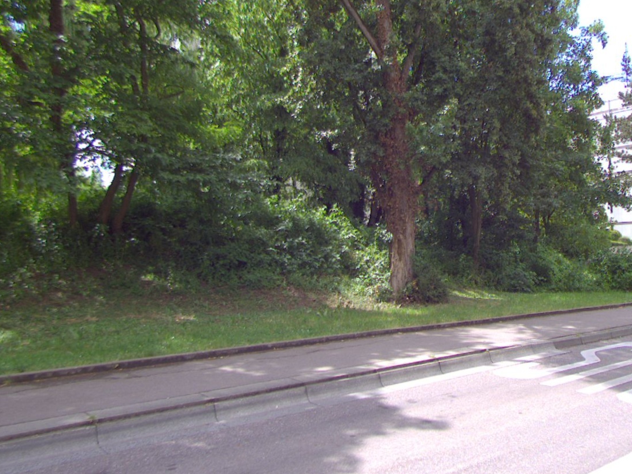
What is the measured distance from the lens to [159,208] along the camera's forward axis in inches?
589

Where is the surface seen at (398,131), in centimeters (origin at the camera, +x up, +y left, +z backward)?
(236, -194, -1329)

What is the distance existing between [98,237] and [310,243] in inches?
199

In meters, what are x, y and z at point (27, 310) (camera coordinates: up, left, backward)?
(-1.24, 5.00, -10.53)

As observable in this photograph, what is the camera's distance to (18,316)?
33.4 feet

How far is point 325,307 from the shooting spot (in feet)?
38.6

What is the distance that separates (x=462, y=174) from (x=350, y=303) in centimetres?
395

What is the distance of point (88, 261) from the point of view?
12840 mm

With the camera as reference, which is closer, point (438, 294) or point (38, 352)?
point (38, 352)

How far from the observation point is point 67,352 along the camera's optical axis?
7.26 meters

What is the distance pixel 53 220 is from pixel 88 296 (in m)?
3.28

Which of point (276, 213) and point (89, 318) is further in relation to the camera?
point (276, 213)

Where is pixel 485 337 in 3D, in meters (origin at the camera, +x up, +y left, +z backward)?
(-1.46, -2.54, -8.37)

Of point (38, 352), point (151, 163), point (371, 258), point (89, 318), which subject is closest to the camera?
point (38, 352)

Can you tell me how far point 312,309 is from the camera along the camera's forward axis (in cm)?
1168

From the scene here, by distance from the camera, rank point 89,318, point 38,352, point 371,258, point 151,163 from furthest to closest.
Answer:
point 371,258 > point 151,163 > point 89,318 > point 38,352

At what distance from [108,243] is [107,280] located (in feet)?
4.57

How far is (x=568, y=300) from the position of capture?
512 inches

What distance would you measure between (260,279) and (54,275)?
14.0ft

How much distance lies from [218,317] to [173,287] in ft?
7.14

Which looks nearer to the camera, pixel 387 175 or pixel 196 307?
pixel 196 307

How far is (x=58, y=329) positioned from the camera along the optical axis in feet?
31.0

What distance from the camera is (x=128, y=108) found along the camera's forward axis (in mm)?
11818
